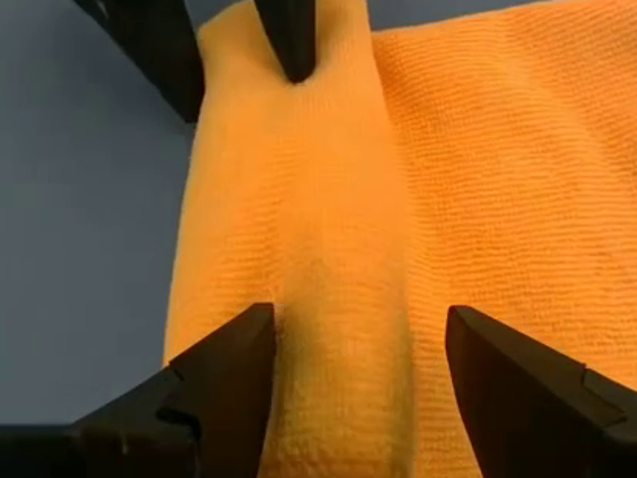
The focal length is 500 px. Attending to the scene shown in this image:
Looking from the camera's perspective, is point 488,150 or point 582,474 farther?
point 488,150

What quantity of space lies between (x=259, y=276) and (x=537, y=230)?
8.2 cm

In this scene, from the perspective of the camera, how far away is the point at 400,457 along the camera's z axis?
0.107 meters

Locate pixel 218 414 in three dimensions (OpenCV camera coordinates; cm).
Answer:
(-1.3, 2.3, 6.5)

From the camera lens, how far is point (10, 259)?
182 millimetres

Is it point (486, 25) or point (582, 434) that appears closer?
point (582, 434)

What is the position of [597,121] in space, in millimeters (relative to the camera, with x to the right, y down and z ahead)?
(87, -37, 156)

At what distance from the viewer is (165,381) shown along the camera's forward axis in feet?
0.224

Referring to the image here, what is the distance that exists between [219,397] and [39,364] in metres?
0.125

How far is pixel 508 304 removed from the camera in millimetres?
140

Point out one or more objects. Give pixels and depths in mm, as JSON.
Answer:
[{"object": "flat remainder", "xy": [556, 193], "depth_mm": 149}]

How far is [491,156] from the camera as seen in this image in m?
0.157

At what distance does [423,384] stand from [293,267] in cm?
4.5

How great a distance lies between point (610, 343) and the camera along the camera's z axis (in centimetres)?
13.2

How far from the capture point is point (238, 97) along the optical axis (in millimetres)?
154

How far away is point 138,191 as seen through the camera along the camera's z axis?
18.3 centimetres

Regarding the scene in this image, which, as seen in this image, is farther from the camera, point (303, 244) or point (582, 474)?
point (303, 244)

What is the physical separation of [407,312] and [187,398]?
72 millimetres
